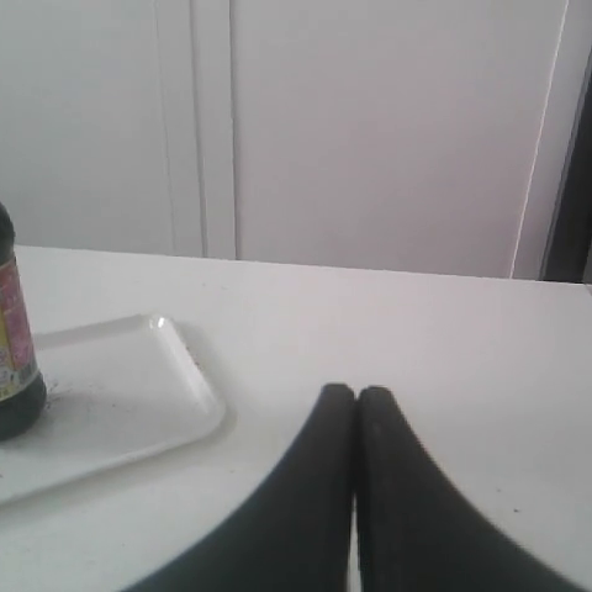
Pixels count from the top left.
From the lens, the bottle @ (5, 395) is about 432 mm away.
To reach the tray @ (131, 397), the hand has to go left.
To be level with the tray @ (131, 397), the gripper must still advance 332 mm.
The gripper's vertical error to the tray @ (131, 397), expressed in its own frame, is 200 mm down.
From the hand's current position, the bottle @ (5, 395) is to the left.
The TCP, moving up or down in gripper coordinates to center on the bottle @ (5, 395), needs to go 161 mm down.
